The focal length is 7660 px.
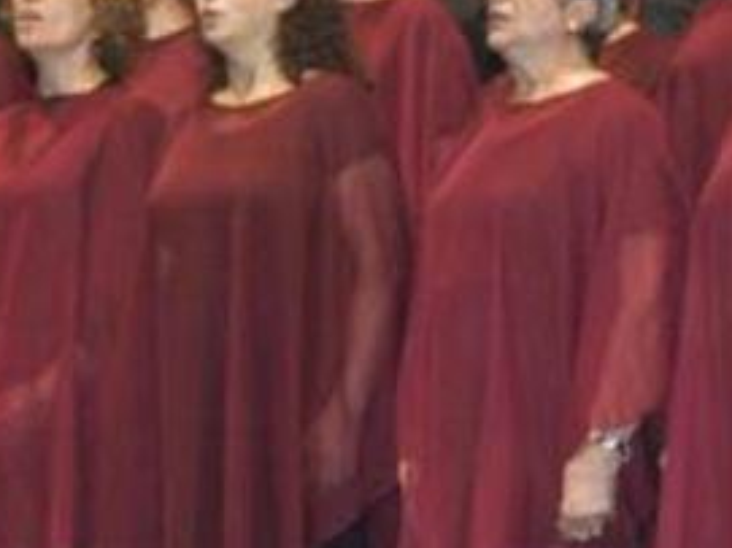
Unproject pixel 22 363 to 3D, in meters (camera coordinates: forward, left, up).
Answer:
(12.69, 0.57, -0.15)

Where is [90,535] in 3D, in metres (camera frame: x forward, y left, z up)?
(12.44, 0.45, -0.43)

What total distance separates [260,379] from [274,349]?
0.05m

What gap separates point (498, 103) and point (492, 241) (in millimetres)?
507

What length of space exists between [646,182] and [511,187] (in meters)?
0.26

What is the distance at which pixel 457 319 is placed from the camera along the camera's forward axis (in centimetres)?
1163

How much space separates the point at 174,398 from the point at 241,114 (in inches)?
19.0

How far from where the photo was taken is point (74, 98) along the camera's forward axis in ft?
42.6

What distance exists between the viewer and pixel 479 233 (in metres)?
11.6

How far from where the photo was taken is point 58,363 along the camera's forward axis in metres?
12.6

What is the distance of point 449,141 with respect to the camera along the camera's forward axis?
40.5ft

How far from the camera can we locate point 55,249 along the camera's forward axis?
1270 centimetres

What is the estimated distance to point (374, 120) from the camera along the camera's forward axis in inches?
485

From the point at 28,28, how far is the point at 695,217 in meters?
1.92

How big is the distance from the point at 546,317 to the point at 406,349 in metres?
0.33

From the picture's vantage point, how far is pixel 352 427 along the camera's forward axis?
39.7ft

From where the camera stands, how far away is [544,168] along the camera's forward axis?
11.6m

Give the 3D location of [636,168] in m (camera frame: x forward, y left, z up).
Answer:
(11.48, -0.40, 0.16)
